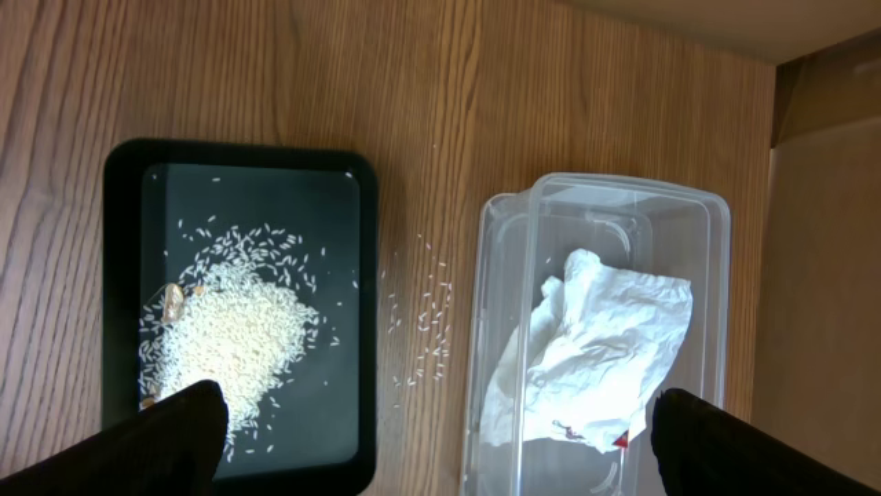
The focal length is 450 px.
Teleop check — nudging the hand 0.68m forward, would it still be short of the black tray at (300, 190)? Answer yes or no.

no

sideways move needed to align with the black tray in meters? Reply in plain English.

My estimate is 0.118m left.

